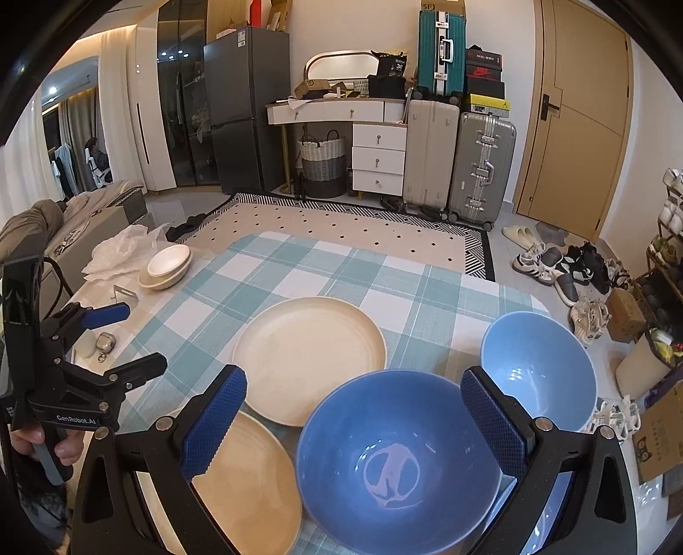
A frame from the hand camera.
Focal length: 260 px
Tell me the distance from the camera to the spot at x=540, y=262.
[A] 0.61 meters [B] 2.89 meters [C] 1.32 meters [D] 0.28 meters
[C]
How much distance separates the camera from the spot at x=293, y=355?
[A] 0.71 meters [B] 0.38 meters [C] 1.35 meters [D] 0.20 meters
[B]
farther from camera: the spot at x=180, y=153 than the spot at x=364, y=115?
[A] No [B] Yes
[B]
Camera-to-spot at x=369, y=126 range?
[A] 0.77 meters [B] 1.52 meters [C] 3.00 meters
[B]
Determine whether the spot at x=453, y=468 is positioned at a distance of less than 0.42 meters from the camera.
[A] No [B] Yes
[B]
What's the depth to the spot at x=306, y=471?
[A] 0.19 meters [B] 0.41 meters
[A]
